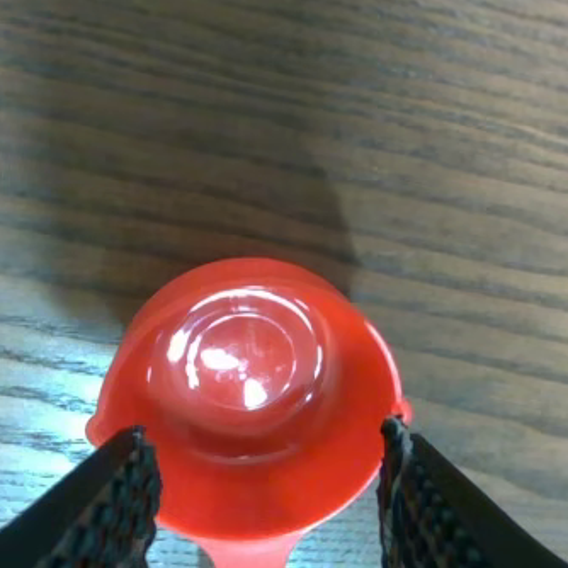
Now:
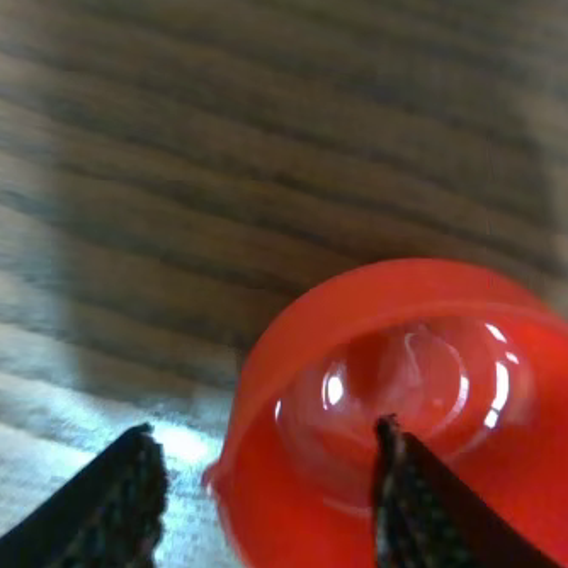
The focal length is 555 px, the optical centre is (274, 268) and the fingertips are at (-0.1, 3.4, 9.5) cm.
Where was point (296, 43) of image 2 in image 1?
[136, 115]
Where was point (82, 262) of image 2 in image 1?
out of view
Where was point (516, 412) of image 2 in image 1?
[333, 368]
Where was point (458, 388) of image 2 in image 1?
[288, 355]
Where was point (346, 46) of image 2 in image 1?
[172, 115]
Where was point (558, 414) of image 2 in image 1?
[353, 370]
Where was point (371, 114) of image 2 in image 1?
[197, 161]
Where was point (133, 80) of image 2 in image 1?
[18, 152]
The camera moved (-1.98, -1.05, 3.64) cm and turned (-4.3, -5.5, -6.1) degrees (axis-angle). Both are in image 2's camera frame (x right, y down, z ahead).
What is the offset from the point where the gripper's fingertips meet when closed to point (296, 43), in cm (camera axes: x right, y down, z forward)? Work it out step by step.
Match in image 1: (136, 115)
Lens distortion: small
Corrected for the turn = (136, 115) rotated by (4.3, 5.5, 6.1) degrees = (208, 61)
Disparity in x = 208 − 296 = -88 px
Pixels from centre = 208 − 274 = -66 px
Depth = (focal length × move right − pixels from centre × move ahead) ÷ disparity = (555 × (-1.98) − (-66) × 3.64) ÷ (-88) = (-1098.9 − (-240.24)) ÷ (-88) = -858.66 ÷ (-88) = 9.8 cm
Right of the camera = (x − centre x) × depth ÷ focal length = (296 − 274) × 9.8 ÷ 555 = 0.4 cm
Down from the camera = (y − centre y) × depth ÷ focal length = (43 − 268) × 9.8 ÷ 555 = -4.0 cm
From the fingertips = (right, down, depth) − fingertips = (0.4, -4.0, 9.8) − (-0.1, 3.4, 9.5) = (0.5, -7.4, 0.3) cm
Between the fingers? no
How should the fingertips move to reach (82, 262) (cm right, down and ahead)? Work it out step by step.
Match in image 1: out of view, so can't triangulate
Depth by eye ≈ 10.3 cm
Right of the camera = (x − centre x) × depth ÷ focal length = (82 − 274) × 10.3 ÷ 555 = -3.6 cm
Down from the camera = (y − centre y) × depth ÷ focal length = (262 − 268) × 10.3 ÷ 555 = -0.1 cm
From the fingertips = (right, down, depth) − fingertips = (-3.6, -0.1, 10.3) − (-0.1, 3.4, 9.5) = (-3.5, -3.5, 0.8) cm
Between the fingers? no
